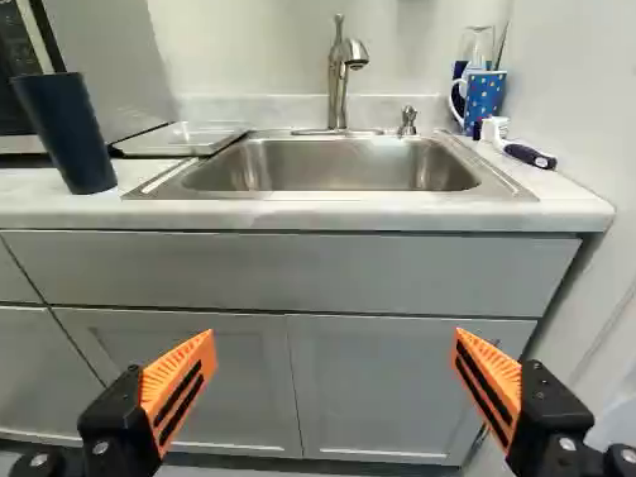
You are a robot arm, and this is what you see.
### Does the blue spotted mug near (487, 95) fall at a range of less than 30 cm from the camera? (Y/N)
N

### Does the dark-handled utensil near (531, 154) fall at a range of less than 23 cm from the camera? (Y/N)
N

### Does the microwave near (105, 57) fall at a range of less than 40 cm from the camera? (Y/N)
N

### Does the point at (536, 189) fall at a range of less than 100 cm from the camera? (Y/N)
Y

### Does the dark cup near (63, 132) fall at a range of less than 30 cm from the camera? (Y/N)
N

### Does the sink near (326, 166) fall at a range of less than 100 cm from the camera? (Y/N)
Y

